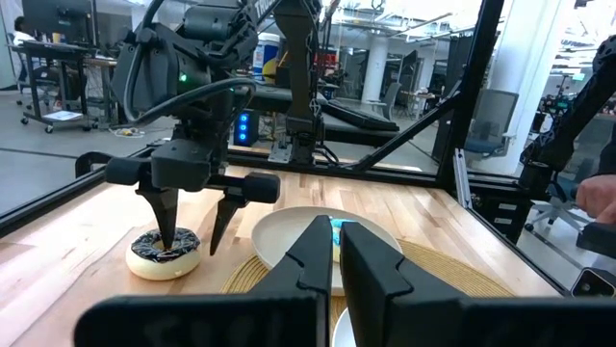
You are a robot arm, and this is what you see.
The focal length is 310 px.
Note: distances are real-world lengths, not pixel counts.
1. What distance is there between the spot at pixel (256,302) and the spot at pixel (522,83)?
The spot at pixel (256,302) and the spot at pixel (522,83) are 4.12 m apart.
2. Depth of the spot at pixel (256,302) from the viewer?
The spot at pixel (256,302) has a depth from the camera of 0.03 m.
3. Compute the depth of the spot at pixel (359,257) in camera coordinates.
The spot at pixel (359,257) has a depth from the camera of 0.08 m.
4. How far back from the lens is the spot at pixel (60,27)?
The spot at pixel (60,27) lies at roughly 3.59 m from the camera.
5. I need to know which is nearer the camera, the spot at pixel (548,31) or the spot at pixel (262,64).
Weighing the spot at pixel (548,31) against the spot at pixel (262,64) for camera distance, the nearer is the spot at pixel (262,64).
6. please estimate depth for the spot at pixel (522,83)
The z-distance from the camera to the spot at pixel (522,83) is 3.31 m.
